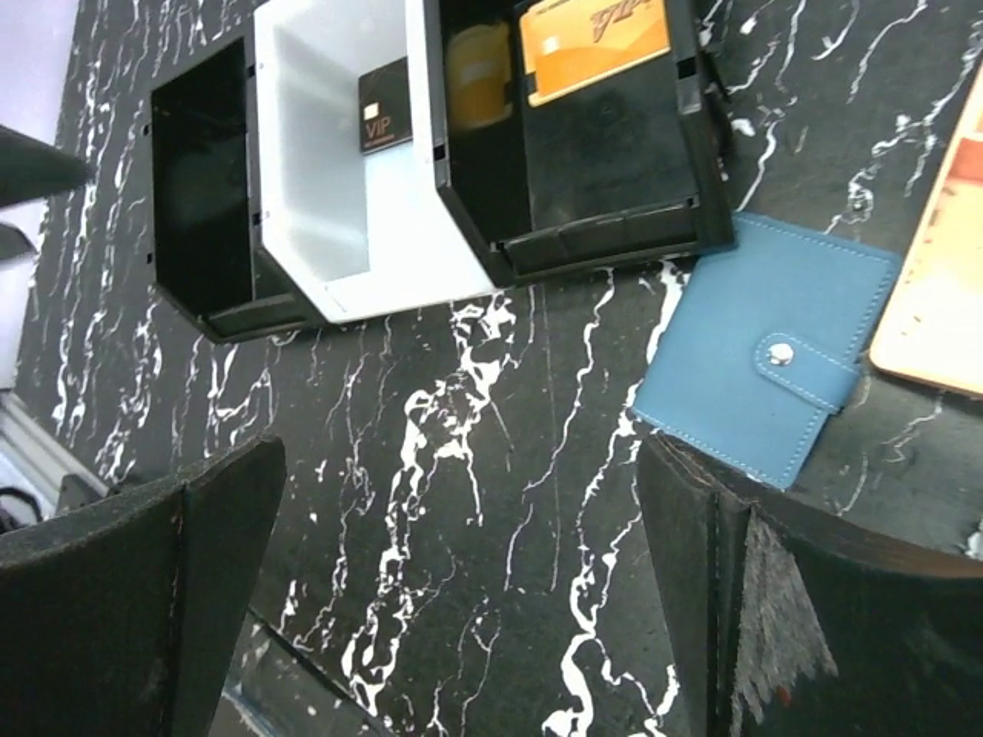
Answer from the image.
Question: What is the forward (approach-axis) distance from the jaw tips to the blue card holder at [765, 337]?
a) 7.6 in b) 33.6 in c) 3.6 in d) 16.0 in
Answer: c

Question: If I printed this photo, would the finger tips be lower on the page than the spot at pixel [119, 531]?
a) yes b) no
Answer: b

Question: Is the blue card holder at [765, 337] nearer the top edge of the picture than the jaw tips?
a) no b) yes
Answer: b

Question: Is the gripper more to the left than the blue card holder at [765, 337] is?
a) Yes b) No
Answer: a

